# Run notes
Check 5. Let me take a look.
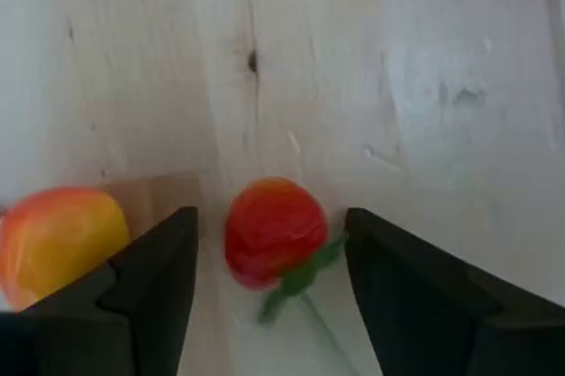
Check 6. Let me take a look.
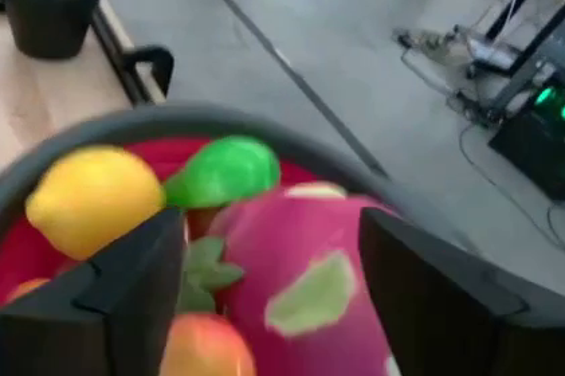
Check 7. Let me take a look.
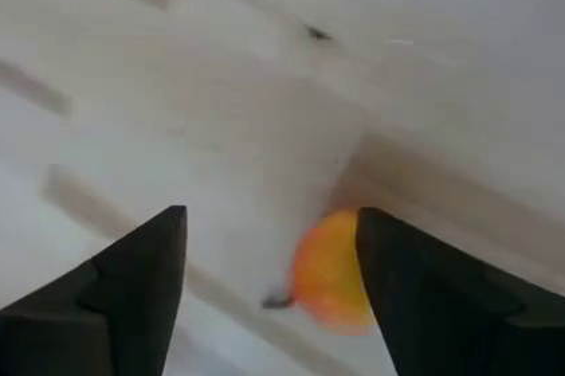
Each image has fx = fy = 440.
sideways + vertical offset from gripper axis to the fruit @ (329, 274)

Lining the jaws up with the fruit @ (329, 274) requires a translation of 1.5 cm to the right and 1.5 cm down.

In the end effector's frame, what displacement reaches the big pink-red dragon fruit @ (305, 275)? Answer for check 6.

My fingers reach the big pink-red dragon fruit @ (305, 275) once I move 1.1 cm to the right, 2.4 cm down and 1.2 cm forward.

